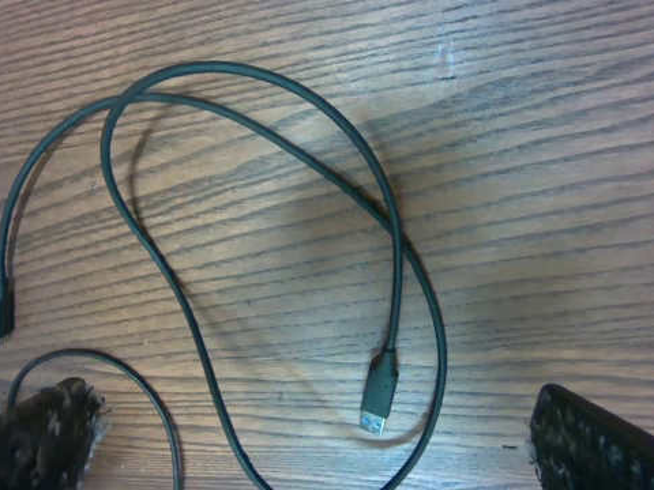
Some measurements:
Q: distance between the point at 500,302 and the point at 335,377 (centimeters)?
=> About 8.8 centimeters, straight-line.
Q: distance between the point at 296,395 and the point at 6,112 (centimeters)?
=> About 20.9 centimeters, straight-line.
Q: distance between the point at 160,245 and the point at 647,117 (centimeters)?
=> About 22.3 centimeters, straight-line.
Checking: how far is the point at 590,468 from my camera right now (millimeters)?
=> Its depth is about 77 millimeters.
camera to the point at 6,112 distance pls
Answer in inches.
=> I'd estimate 8.8 inches.
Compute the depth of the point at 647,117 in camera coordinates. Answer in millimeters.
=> Estimated at 173 millimeters.
